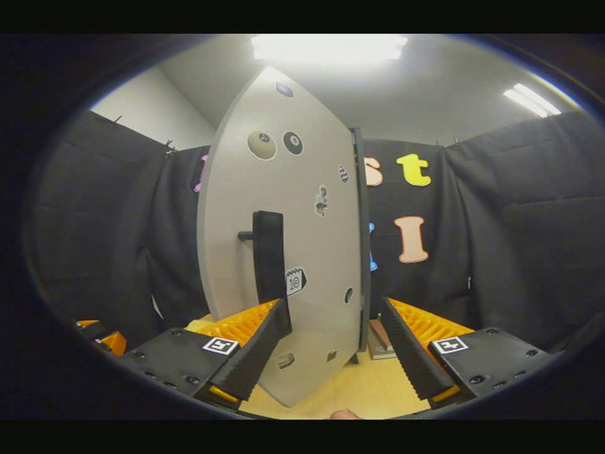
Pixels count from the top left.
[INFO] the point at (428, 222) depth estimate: 98 centimetres
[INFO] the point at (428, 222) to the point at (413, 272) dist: 32 centimetres
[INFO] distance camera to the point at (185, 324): 88 centimetres
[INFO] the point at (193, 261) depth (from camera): 95 centimetres
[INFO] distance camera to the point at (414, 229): 99 centimetres
